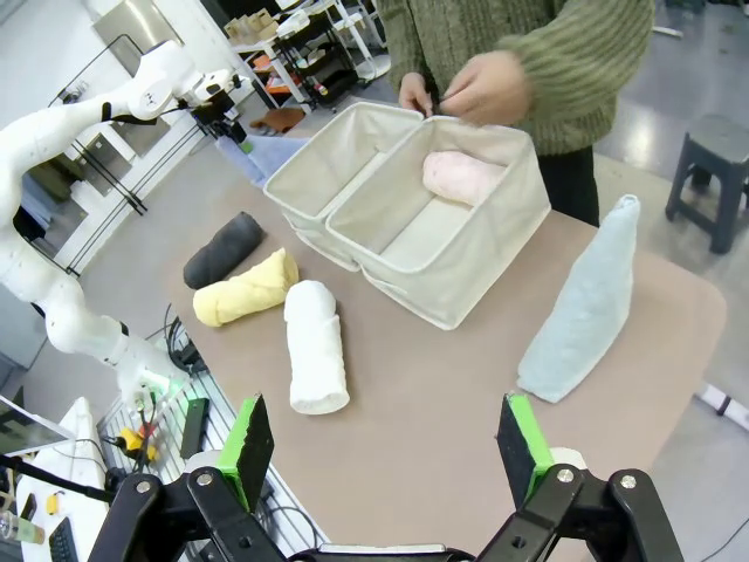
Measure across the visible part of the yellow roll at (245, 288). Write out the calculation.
Actual span ≈ 7.5 cm
Endpoints: (239, 275), (256, 310)
Span in the image = √((256 − 239)² + (310 − 275)²) = 39 px
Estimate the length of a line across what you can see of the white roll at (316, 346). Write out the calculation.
Actual span ≈ 7.7 cm
Endpoints: (289, 349), (340, 345)
Span in the image = √((340 − 289)² + (349 − 345)²) = 51 px
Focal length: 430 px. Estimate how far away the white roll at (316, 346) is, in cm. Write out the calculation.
Depth = focal length × actual span ÷ span in the image = 430 × 7.7 ÷ 51 = 64.9 cm
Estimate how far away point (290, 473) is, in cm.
59.1
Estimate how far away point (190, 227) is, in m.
3.07
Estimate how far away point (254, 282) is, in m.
0.75
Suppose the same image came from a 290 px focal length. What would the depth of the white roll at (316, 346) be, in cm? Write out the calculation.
Depth = focal length × actual span ÷ span in the image = 290 × 7.7 ÷ 51 = 43.8 cm
